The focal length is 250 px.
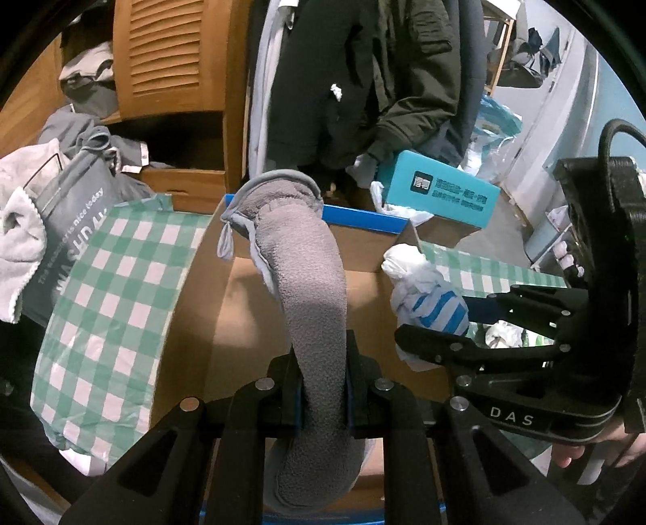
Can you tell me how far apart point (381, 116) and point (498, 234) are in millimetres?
1139

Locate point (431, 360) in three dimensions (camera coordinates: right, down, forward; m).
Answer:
(0.062, 0.049, 0.124)

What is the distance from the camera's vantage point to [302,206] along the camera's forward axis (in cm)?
14.0

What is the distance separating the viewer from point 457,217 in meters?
0.58

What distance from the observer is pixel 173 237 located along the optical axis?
0.34 m

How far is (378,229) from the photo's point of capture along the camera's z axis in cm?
29.2

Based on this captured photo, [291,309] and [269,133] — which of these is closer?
[291,309]

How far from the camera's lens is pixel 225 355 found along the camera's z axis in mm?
262

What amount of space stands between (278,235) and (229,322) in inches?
8.02

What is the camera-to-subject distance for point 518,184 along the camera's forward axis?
138.6cm

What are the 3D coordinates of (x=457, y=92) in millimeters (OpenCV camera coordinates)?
(294, -390, 370)

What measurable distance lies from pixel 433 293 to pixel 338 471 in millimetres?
115

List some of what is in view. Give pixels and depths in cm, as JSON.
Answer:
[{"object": "grey fleece pouch", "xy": [311, 291], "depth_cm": 9.8}, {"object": "green-and-white checked cloth", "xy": [109, 291], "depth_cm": 27.0}]

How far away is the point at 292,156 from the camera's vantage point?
1.704 feet

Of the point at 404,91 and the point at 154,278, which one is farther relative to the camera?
the point at 404,91

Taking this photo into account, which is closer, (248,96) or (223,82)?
(223,82)

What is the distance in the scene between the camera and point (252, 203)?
0.476 feet

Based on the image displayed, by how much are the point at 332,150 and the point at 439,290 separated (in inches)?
19.80
